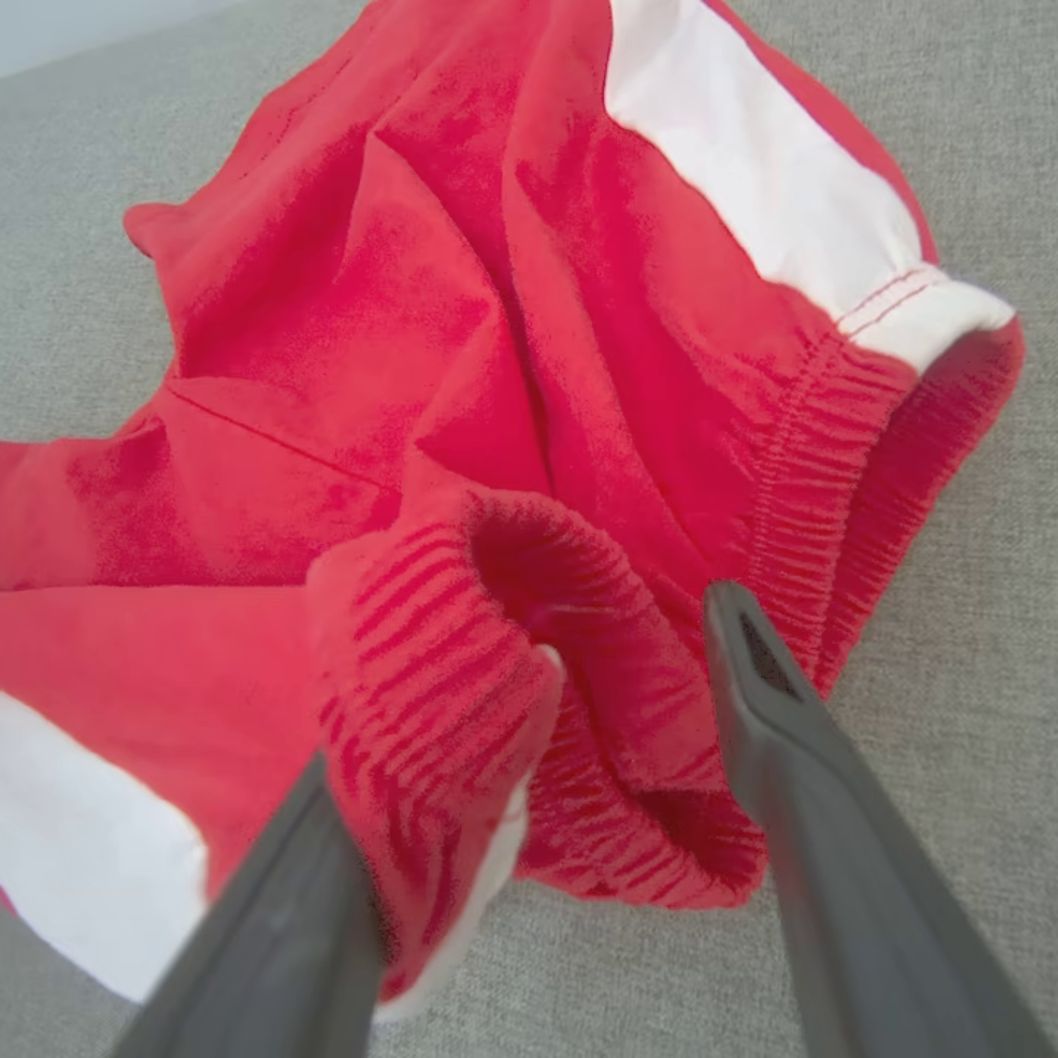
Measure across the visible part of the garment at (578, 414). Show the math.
True size ≈ 22.7 cm
Edge pixels: (52, 943), (863, 129)
Apparent size = √((863 − 52)² + (943 − 129)²) = 1149 px
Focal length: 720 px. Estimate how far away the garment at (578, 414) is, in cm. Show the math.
Distance = focal length × true size ÷ apparent size = 720 × 22.7 ÷ 1149 = 14.2 cm
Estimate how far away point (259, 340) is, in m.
0.19
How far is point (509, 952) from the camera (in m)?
0.14
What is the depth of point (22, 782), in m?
0.14
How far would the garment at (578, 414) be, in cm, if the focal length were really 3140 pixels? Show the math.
Distance = focal length × true size ÷ apparent size = 3140 × 22.7 ÷ 1149 = 62.0 cm
